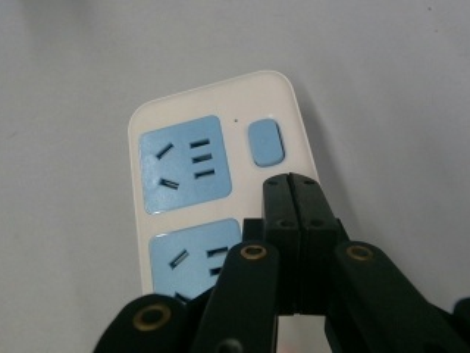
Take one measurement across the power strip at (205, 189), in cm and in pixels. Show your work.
Physical size: about 6.9 cm
Edge pixels: (135, 209), (312, 160)
Size in pixels = sqrt((312 - 135)^2 + (209 - 160)^2) = 184 px
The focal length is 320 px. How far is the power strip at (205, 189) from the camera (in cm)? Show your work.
Depth = focal length * physical size / size in pixels = 320 * 6.9 / 184 = 12.0 cm
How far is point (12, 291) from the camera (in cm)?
15.2
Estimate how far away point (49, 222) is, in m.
0.159
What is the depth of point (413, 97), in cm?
14.4
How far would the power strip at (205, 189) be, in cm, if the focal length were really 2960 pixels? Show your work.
Depth = focal length * physical size / size in pixels = 2960 * 6.9 / 184 = 111.0 cm
